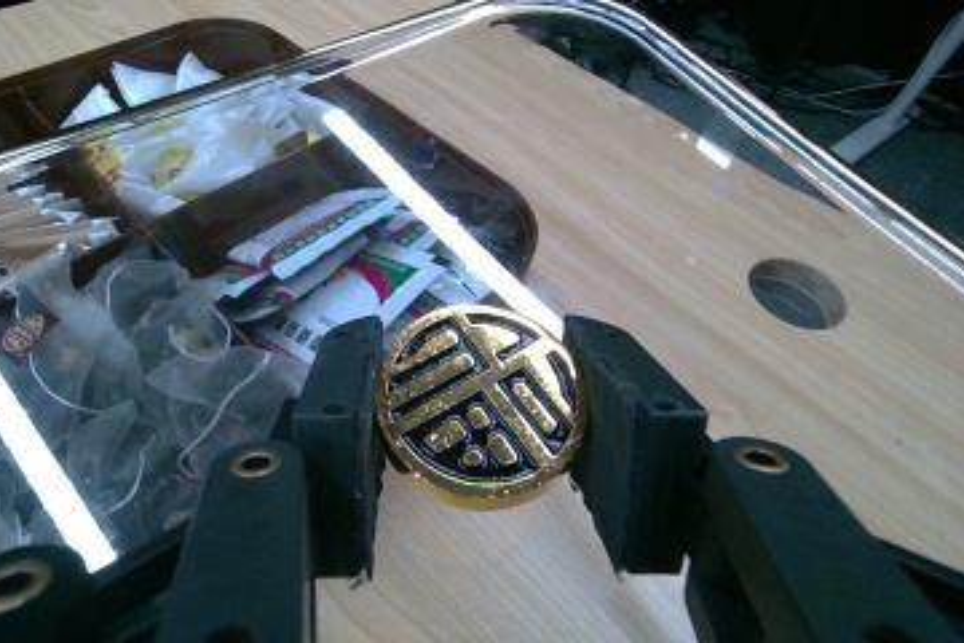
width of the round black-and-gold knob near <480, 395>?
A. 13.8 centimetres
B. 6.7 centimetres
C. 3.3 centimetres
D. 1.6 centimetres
C. 3.3 centimetres

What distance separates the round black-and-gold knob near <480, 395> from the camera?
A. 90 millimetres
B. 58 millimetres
A. 90 millimetres

